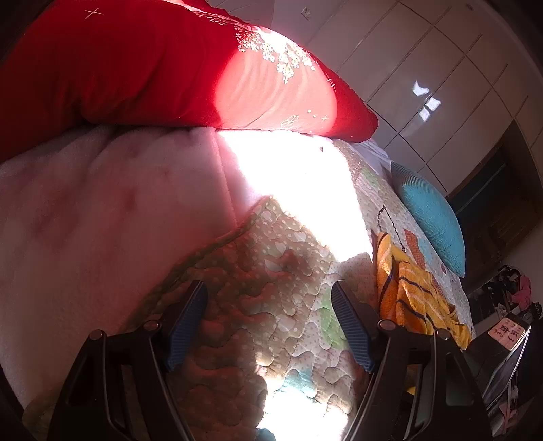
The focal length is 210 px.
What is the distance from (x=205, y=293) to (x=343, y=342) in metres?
0.13

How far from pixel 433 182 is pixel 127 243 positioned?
93.65 inches

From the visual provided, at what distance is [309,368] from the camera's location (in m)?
0.12

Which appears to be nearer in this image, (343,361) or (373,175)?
(343,361)

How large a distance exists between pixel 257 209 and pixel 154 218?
9.4 centimetres

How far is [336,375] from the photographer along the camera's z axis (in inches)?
5.14

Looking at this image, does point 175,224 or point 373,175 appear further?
point 373,175

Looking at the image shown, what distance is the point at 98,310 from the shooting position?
0.08 meters

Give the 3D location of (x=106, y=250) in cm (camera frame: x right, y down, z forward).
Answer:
(-10.2, 1.4, 10.1)

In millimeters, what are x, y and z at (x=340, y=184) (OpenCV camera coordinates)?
(128, -76, 355)

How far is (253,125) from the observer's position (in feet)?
0.91

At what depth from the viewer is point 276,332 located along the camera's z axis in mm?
130

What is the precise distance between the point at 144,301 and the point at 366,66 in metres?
2.26

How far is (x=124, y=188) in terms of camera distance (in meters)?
0.14

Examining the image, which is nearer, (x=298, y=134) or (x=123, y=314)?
(x=123, y=314)

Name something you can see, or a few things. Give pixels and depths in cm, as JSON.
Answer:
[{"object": "quilt", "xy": [258, 285], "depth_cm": 14.5}, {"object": "sweater", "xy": [411, 299], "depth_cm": 18.9}, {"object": "red pillow", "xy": [163, 68], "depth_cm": 12.1}, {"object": "pink blanket", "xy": [102, 217], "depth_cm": 11.0}]

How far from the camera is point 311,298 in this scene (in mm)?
167

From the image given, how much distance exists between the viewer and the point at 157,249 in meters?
0.13
